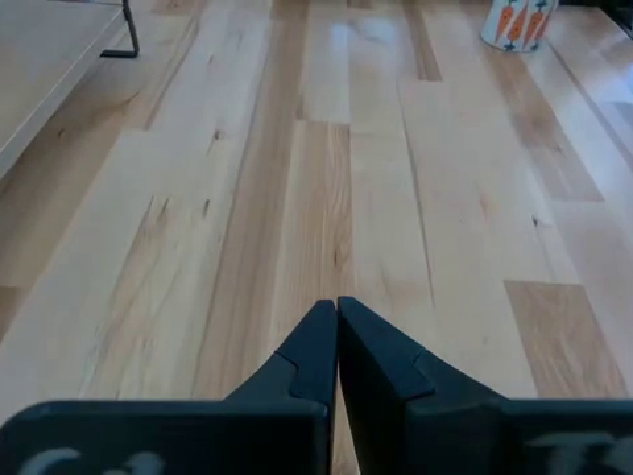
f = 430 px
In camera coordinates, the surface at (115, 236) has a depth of twenty-five centimetres.
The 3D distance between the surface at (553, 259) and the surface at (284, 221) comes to sixteen centimetres.
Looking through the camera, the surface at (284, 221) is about twenty-seven centimetres away.
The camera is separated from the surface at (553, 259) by twenty-six centimetres.
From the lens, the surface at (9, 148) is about twenty-three centimetres away.
